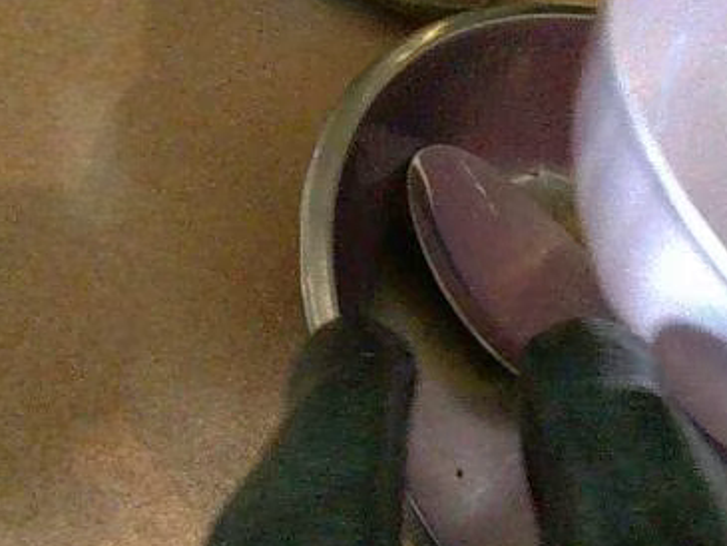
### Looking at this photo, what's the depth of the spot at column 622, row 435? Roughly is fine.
Roughly 7 centimetres.

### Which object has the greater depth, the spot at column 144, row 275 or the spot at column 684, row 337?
The spot at column 144, row 275 is further away.

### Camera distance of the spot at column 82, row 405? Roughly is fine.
Its depth is about 14 centimetres.

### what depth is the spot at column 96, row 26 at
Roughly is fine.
20 centimetres.

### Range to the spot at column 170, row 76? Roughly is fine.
Around 20 centimetres.

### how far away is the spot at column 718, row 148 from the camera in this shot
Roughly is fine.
18 centimetres or so.

